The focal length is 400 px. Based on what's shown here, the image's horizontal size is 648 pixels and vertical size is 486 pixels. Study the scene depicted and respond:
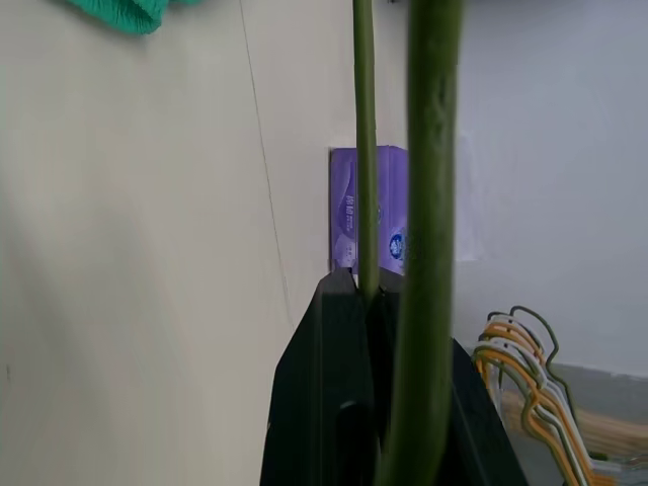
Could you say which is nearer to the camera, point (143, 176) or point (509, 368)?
point (143, 176)

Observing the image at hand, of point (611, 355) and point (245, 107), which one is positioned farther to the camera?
point (611, 355)

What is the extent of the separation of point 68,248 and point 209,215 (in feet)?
0.283

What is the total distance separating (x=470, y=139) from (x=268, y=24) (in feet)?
1.343

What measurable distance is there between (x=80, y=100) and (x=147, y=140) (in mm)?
36

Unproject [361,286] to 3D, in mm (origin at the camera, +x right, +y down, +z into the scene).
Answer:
(8, 9, 81)

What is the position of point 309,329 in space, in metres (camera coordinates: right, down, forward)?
(-0.002, 0.016, 0.073)

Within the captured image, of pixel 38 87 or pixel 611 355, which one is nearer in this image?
pixel 38 87

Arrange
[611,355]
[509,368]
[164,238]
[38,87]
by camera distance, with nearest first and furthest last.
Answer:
[38,87] < [164,238] < [509,368] < [611,355]

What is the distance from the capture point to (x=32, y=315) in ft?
0.516

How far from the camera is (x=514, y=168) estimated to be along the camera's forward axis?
0.587m

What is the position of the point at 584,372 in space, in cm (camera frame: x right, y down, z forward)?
(42.3, 20.6, 63.5)

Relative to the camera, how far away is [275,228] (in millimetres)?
307

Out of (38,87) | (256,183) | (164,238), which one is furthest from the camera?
(256,183)

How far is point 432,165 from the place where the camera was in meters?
0.067

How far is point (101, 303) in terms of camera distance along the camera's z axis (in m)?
0.182

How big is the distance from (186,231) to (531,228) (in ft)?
1.793

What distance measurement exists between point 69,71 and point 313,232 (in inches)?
8.99

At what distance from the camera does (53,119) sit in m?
0.160

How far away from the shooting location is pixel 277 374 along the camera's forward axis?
0.218 feet

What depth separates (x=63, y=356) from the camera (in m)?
0.168

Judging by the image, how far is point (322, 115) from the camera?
14.29 inches

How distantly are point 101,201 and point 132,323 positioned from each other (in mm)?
61
